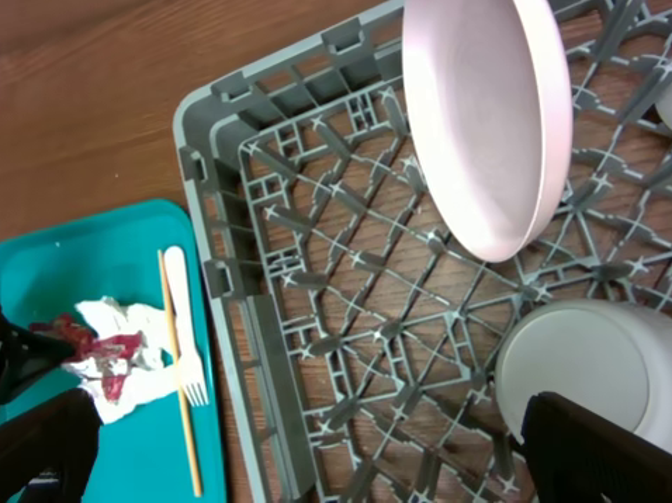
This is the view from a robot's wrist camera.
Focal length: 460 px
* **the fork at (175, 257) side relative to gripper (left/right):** Left
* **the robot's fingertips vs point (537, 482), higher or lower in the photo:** Higher
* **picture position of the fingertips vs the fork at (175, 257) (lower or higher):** Lower
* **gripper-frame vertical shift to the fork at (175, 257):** Down by 12.8 centimetres
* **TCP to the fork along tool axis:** 34.1 centimetres
